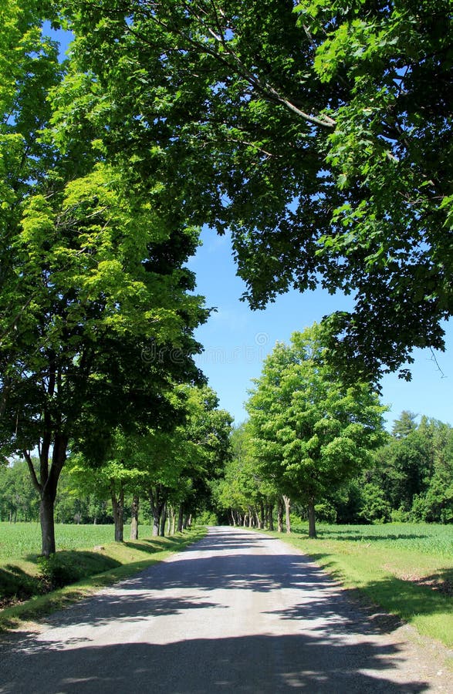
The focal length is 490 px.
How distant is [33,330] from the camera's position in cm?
1223

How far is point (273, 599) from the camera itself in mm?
10180

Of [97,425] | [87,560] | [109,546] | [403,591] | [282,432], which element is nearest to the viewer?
[403,591]

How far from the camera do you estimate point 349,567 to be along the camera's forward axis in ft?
47.2

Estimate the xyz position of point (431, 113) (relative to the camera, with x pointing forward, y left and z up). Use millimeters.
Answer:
(6480, -2733, 3108)

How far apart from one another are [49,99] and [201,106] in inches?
132

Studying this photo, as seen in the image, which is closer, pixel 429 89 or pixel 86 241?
pixel 429 89

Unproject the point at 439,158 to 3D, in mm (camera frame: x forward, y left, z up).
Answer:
(5902, -2583, 2288)

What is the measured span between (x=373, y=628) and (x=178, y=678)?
11.6 feet

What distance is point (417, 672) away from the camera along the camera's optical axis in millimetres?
5270

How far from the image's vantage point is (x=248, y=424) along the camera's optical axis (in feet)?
117

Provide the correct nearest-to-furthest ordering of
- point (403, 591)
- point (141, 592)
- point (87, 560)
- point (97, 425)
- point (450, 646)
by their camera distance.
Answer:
1. point (450, 646)
2. point (403, 591)
3. point (141, 592)
4. point (97, 425)
5. point (87, 560)

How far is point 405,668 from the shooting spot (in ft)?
17.8

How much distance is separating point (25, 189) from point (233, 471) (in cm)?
7138

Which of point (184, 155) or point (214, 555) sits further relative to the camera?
point (214, 555)

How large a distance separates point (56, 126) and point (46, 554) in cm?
1203

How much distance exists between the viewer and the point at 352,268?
403 inches

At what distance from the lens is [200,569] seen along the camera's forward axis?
54.2ft

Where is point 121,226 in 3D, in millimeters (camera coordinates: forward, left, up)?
(10391, 2241, 2578)

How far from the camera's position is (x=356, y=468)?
29375 mm

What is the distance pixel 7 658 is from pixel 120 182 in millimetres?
7748

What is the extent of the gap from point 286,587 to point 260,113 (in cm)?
1033

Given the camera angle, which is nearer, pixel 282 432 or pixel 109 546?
pixel 109 546
